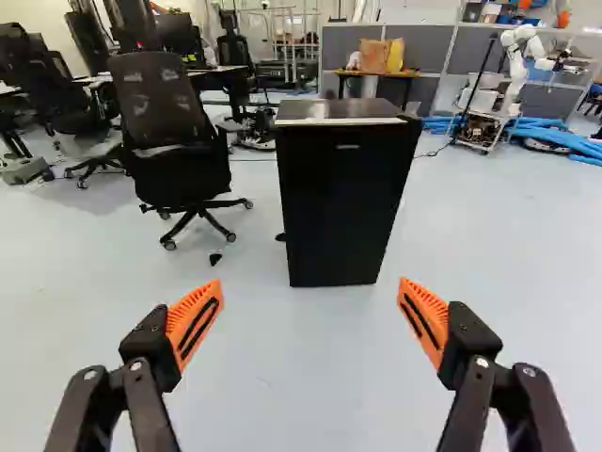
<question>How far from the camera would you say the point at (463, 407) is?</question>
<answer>about 8.7 cm</answer>
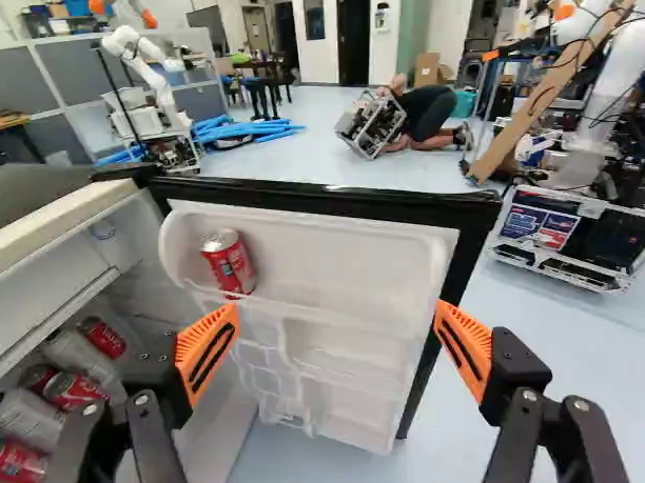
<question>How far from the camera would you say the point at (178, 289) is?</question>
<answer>about 53.8 cm</answer>
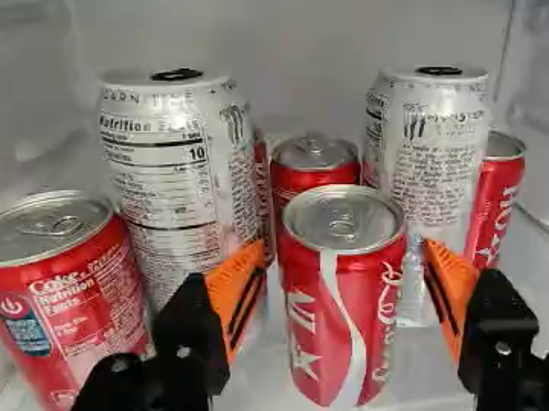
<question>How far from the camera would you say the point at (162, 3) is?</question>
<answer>about 28.8 cm</answer>
